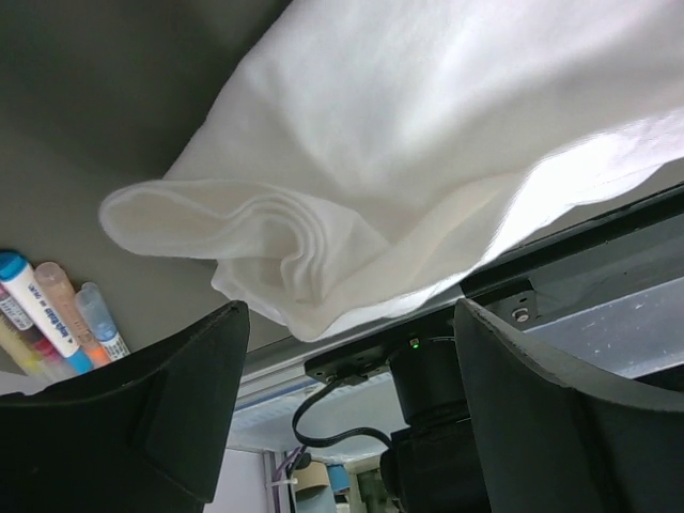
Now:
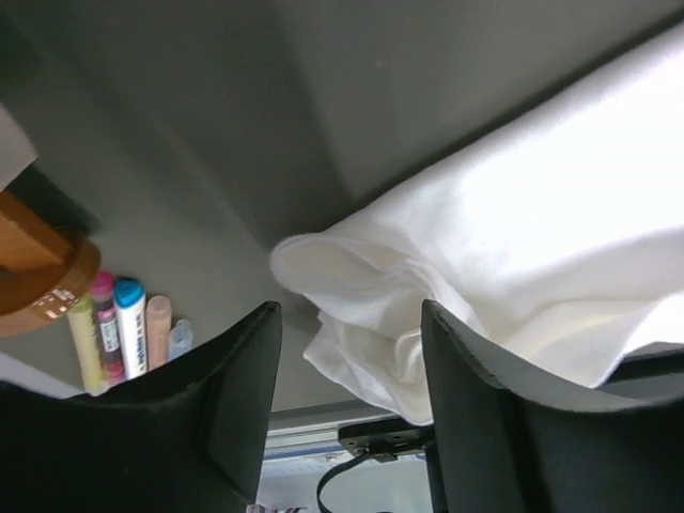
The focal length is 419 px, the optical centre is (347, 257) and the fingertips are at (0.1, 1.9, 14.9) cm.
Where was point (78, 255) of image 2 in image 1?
out of view
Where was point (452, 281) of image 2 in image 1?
[325, 188]
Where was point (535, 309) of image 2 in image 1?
[433, 195]
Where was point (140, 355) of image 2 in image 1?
[59, 327]
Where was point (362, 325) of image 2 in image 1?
[247, 255]
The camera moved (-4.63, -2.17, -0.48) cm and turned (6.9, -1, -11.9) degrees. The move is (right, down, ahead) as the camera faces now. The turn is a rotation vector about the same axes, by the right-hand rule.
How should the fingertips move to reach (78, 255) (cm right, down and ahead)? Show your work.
Match in image 1: out of view, so can't triangulate
Estimated depth ~ 14.7 cm
Right of the camera ~ -9.6 cm
Down from the camera ~ 0.0 cm
Offset = (right, down, depth) - fingertips = (-9.6, 0.0, 14.7) - (0.1, 1.9, 14.9) = (-9.7, -1.9, -0.2) cm
If I closed now, would that point be between the fingertips? no
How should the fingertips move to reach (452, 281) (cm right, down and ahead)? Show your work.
Match in image 1: (325, 188)
Lens distortion: small
Without the rotation = (325, 188) rotated by (-6.9, 1, 11.9) degrees = (342, 236)
Parallax in x = 342 - 452 = -110 px
Pixels from centre = 342 - 347 = -5 px
Depth = (focal length * move right - pixels from centre * move ahead) / parallax = (419 * (-4.63) - (-5) * (-0.48)) / (-110) = (-1939.97 - 2.4) / (-110) = -1942.37 / (-110) = 17.7 cm
Right of the camera = (x - centre x) * depth / focal length = (452 - 347) * 17.7 / 419 = 4.4 cm
Down from the camera = (y - centre y) * depth / focal length = (281 - 257) * 17.7 / 419 = 1.0 cm
Offset = (right, down, depth) - fingertips = (4.4, 1.0, 17.7) - (0.1, 1.9, 14.9) = (4.3, -0.9, 2.8) cm
If I closed now, would that point be between the fingertips? no
